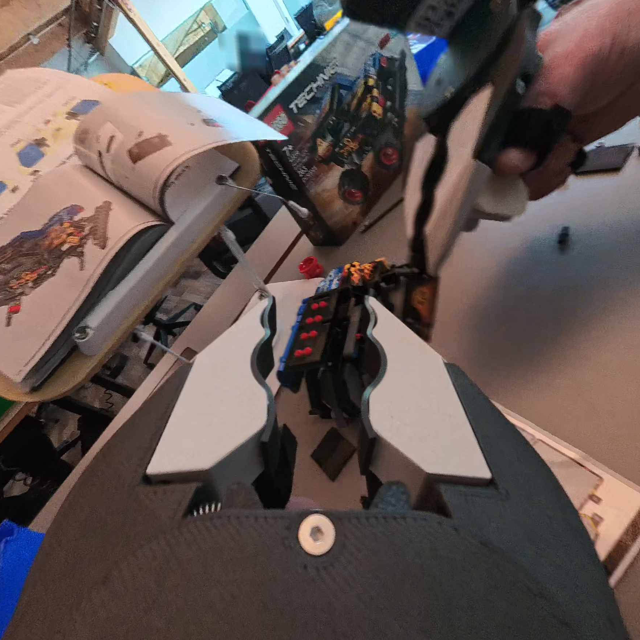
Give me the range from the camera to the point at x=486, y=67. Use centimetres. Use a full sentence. The camera sees the point at x=486, y=67 at a depth of 17.0 centimetres.
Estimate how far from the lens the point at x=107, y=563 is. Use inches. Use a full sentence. The point at x=107, y=563 appears at a camera distance of 1.9 inches.
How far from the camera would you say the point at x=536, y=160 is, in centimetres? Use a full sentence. The point at x=536, y=160 appears at a camera distance of 17.0 centimetres.
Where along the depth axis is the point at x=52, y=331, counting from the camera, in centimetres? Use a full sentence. Along the camera's viewing axis, the point at x=52, y=331 is 22.7 centimetres out.
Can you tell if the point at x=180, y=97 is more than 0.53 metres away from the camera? No.
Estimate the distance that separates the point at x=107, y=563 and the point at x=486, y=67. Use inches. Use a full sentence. The point at x=486, y=67 lies at a distance from the point at x=107, y=563 of about 10.0 inches.
